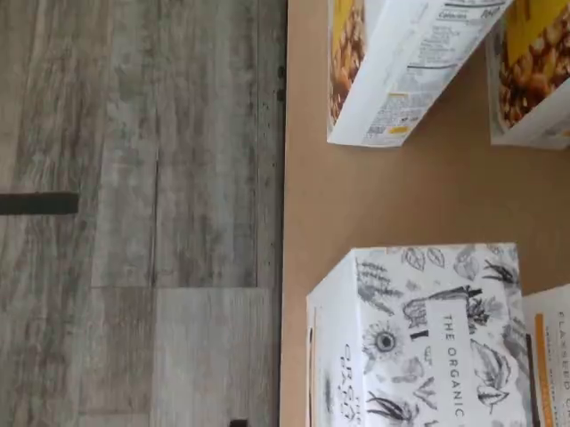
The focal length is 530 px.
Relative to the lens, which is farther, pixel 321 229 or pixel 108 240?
pixel 108 240

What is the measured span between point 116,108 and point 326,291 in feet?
0.989

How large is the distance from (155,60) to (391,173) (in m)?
0.246

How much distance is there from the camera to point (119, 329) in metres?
0.433

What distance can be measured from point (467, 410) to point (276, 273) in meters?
0.281

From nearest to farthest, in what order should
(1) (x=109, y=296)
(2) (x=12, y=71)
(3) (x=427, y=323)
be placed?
(3) (x=427, y=323) → (1) (x=109, y=296) → (2) (x=12, y=71)

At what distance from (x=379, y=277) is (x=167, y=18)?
403 mm

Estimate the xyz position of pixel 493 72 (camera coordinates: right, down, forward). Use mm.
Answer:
(155, -116, 417)

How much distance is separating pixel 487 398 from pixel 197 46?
0.419m

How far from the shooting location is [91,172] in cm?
46.4

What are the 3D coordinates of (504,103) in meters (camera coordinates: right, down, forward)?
(0.156, -0.088, 0.397)

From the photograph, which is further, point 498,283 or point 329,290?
point 329,290

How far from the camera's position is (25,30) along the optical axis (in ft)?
1.616

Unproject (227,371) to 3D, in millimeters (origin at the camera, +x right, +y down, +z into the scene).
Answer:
(-52, 119, 433)

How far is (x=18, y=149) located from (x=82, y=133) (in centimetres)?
5.4

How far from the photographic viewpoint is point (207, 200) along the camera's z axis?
467 mm

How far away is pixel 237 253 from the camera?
0.458m

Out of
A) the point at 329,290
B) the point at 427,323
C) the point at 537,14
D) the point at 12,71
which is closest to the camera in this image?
the point at 427,323

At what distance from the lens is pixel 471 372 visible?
0.189m

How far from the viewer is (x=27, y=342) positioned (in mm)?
425

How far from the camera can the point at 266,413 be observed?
0.428 meters

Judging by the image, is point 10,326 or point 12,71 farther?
point 12,71

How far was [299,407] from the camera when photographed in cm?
35.9
